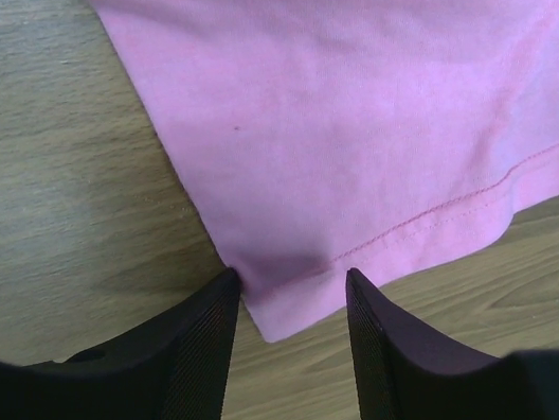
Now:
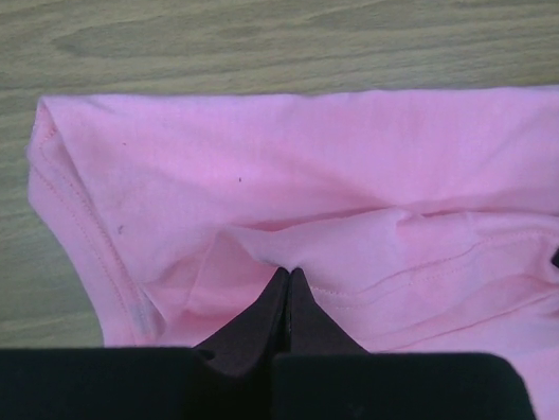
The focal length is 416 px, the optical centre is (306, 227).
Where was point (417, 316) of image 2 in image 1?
out of view
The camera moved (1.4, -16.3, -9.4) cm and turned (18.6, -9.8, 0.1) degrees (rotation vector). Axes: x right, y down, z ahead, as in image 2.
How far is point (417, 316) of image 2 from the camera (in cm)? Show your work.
Same point in image 1: out of view, so can't triangulate
Depth by eye ≈ 21.1 cm
